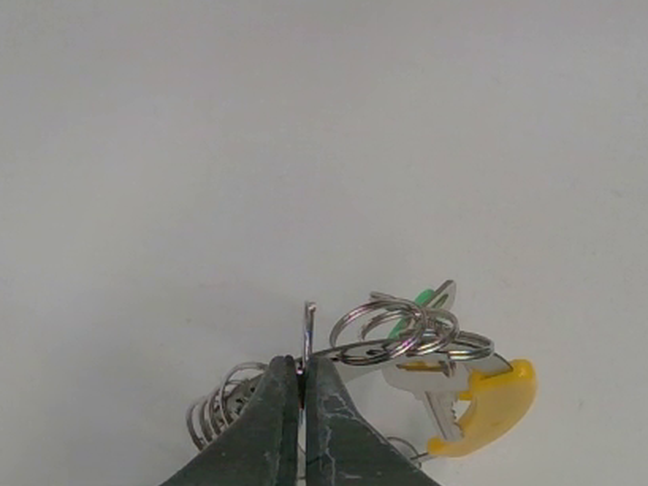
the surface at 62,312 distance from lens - 328 mm
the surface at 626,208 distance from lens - 275 mm
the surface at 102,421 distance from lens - 298 mm
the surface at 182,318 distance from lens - 309 mm
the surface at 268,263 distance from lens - 308 mm
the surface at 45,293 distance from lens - 336 mm
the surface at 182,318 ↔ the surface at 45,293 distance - 80 mm
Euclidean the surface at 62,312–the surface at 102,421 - 62 mm
